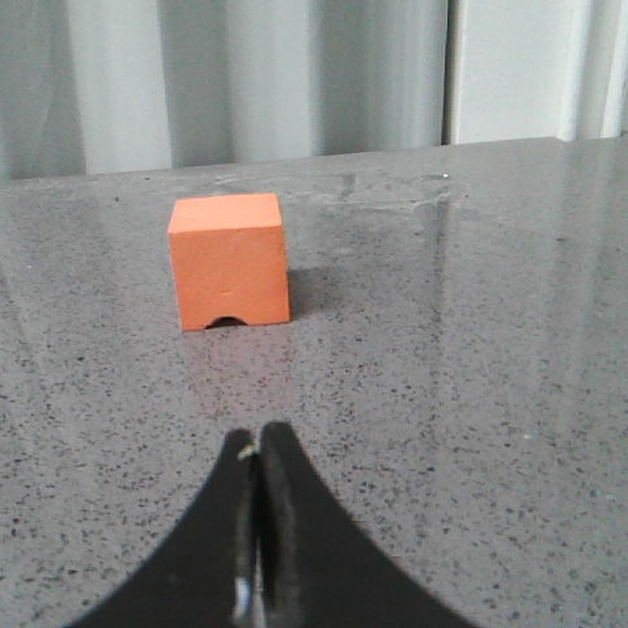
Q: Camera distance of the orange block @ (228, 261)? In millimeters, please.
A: approx. 350mm
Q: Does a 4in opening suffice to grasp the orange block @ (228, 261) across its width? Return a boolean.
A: true
